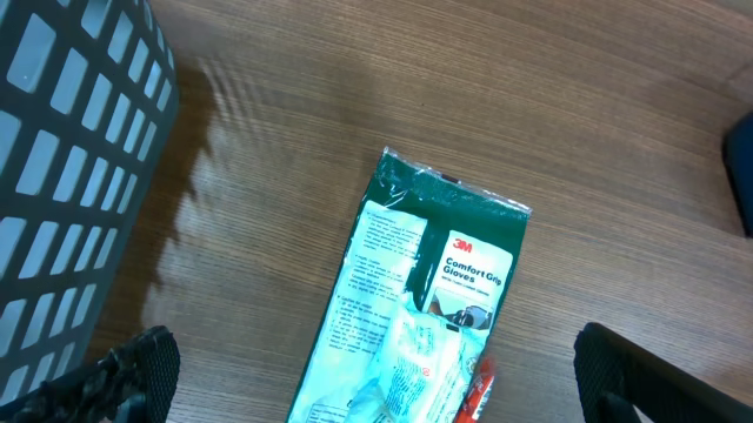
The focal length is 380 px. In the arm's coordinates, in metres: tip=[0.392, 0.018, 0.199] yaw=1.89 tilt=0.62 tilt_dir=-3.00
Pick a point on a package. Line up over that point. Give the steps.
Package: pixel (432, 248)
Spot straight below the gripper: (343, 294)
Error right in the picture ≈ 0.068 m
Error up in the picture ≈ 0.037 m
Picture right, in the arm's axes = (cos(yaw), sin(yaw)) = (cos(1.89), sin(1.89)) = (-0.314, 0.949)
Picture up, in the arm's axes = (-sin(yaw), cos(yaw)) = (-0.949, -0.314)
Move = error right · picture right + error up · picture up = 0.068 · (-0.314, 0.949) + 0.037 · (-0.949, -0.314) = (-0.056, 0.053) m
Goal = tip + move = (0.392, 0.018) + (-0.056, 0.053) = (0.336, 0.071) m
Distance to move = √((-0.056)² + 0.053²) = 0.077 m
Lined up already (within 0.02 m)? 0.077 ≥ 0.02, so no
